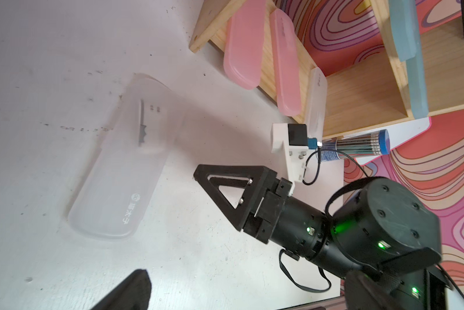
Operator: In the image, to point at the pink case seen at x=246, y=23, up or down for the end effector?
[a] down [b] up
Robot: [b]
Operator: Tell me whether the pink case seen at x=246, y=23 is left or right of the end effector.
[a] left [b] right
Robot: [a]
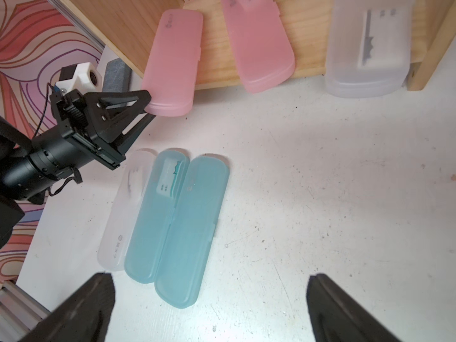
Operator: In the image, to point at the pink case seen at x=170, y=75, up or down for the end effector?
[a] up [b] down
Robot: [a]
Operator: Tell me whether the pink case seen at x=170, y=75 is left or right of the end effector.
[a] left [b] right
Robot: [a]
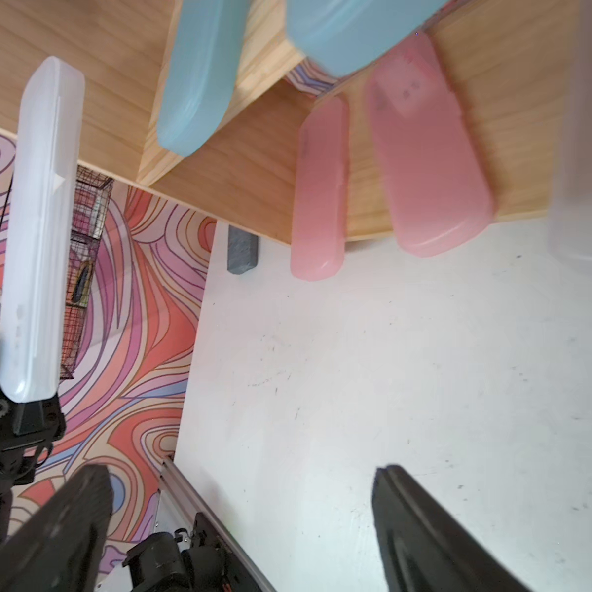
Operator: In the image, to point at the pink case seen at x=432, y=175, up or down for the end effector?
[a] down [b] up
Robot: [b]
Operator: Tell me whether the pink case seen at x=432, y=175 is left or right of the end effector.
[a] left [b] right
Robot: [b]
